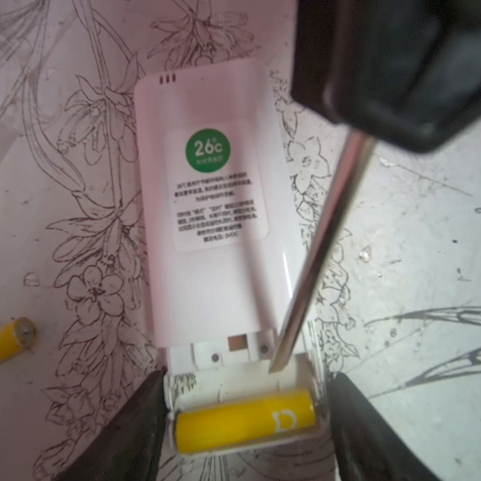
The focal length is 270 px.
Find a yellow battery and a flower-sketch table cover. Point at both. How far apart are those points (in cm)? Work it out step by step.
Yellow battery: pixel (223, 425), depth: about 8.6 cm
Flower-sketch table cover: pixel (479, 303), depth: about 10.1 cm
Offset in the image plane: about 10.0 cm
Depth offset = 10.1 - 8.6 = 1.5 cm
Total distance = sqrt(offset in the image plane^2 + depth offset^2) = sqrt(10.0^2 + 1.5^2) = 10.1 cm
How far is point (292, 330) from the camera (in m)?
0.071
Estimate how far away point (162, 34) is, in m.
0.125
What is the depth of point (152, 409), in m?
0.081
